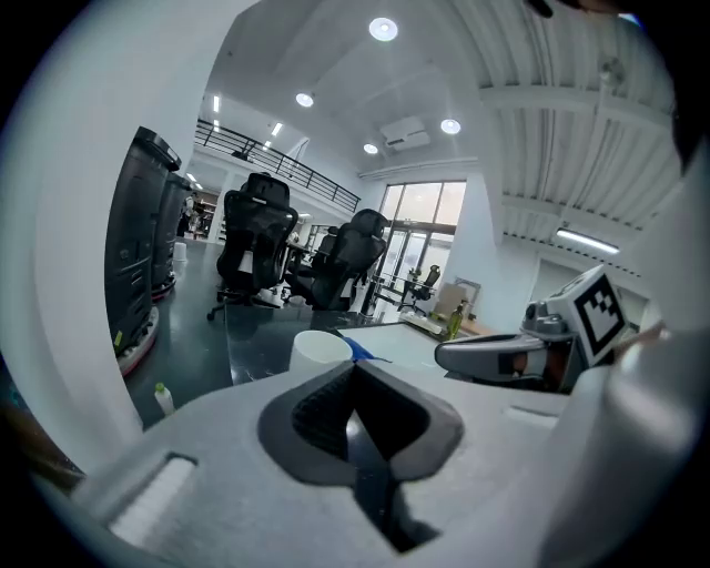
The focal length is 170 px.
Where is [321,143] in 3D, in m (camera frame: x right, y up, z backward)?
(-1.322, 5.397, -5.380)

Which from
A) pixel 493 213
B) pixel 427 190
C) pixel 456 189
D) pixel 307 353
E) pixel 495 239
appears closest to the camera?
pixel 307 353

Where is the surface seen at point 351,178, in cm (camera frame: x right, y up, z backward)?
(-17.2, 453.0, -662.3)

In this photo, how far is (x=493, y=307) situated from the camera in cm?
356.6

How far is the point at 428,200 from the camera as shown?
5.417 metres

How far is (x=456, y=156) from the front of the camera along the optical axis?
13.430ft

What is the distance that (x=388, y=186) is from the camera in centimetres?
659.8

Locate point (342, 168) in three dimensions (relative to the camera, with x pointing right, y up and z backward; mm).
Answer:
(-540, 4793, -6251)

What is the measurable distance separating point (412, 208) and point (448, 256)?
8.280 ft

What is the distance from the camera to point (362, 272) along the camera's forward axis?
1321 mm

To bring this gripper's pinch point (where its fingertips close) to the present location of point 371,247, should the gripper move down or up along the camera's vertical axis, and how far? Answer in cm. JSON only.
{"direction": "up", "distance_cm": 29.6}

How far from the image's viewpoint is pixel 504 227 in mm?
3187

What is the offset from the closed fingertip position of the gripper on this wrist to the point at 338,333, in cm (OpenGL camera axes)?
(-5.4, -9.3, -34.9)

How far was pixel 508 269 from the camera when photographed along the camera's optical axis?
3385mm

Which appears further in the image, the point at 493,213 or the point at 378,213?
the point at 493,213

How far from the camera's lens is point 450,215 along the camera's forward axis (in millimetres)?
4859

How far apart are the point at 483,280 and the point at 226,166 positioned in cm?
796.2

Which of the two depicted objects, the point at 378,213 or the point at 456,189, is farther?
the point at 456,189

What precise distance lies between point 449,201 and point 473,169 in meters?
1.316

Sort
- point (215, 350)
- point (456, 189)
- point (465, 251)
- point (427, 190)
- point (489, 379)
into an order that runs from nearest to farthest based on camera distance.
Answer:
point (489, 379)
point (215, 350)
point (465, 251)
point (456, 189)
point (427, 190)

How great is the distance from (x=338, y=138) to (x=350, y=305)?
6730 millimetres

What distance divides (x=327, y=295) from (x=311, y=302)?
13.6 cm

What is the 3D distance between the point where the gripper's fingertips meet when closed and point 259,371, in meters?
0.210

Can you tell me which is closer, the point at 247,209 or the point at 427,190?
the point at 247,209

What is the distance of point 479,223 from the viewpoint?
3.933 meters

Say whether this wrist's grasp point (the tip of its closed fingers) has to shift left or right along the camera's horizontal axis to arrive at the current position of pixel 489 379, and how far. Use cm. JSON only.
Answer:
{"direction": "right", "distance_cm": 10.8}

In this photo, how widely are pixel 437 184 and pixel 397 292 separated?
4189 millimetres
